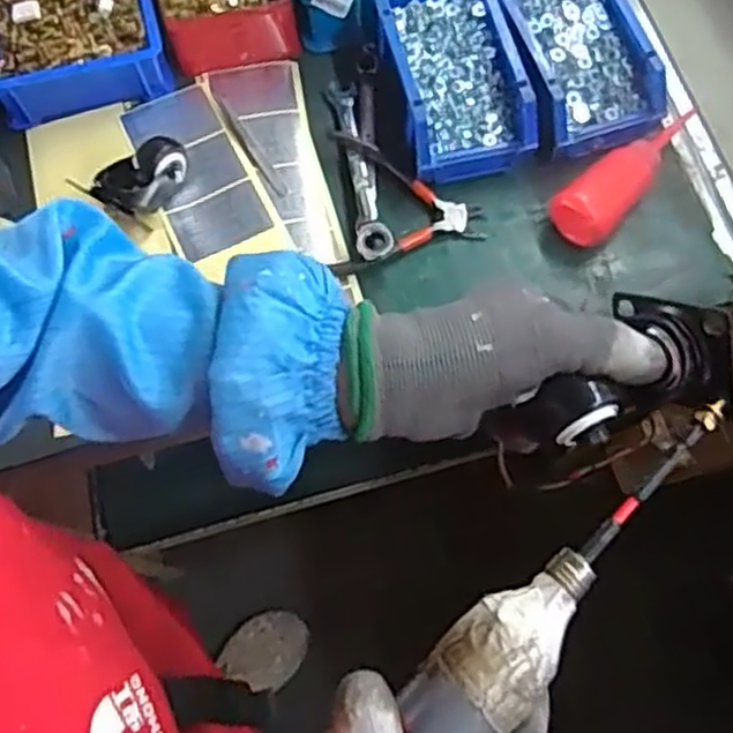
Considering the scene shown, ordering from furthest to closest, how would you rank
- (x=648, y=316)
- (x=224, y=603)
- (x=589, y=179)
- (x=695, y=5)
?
(x=224, y=603) → (x=695, y=5) → (x=589, y=179) → (x=648, y=316)

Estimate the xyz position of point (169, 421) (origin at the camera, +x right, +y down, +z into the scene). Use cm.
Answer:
(-8.9, 2.2, 38.5)

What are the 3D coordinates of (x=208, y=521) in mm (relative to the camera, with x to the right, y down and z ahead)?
(-191, 179, 1053)

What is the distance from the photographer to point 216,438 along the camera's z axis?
36.5 centimetres

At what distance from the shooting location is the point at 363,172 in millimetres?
670

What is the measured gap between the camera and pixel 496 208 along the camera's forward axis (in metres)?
0.671

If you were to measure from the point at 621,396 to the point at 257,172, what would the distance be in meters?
0.411

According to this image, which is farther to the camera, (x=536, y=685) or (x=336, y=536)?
(x=336, y=536)

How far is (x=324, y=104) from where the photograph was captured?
2.334ft

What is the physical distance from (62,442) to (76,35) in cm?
33.5

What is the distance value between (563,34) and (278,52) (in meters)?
0.256

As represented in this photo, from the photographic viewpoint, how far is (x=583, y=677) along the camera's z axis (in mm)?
1573

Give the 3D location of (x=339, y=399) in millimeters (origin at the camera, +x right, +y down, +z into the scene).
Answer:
(-12, 13, 382)

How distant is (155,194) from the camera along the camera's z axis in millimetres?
654

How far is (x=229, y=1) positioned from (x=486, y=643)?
56.4cm

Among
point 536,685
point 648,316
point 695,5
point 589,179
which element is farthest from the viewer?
point 695,5

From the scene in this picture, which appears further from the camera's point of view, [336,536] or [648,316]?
[336,536]

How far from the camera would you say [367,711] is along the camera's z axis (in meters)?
0.322

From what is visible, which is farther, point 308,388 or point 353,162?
point 353,162

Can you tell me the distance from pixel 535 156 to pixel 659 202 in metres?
0.111

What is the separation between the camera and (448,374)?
36.6 cm

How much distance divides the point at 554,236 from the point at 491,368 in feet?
1.135

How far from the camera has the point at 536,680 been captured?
0.346 metres
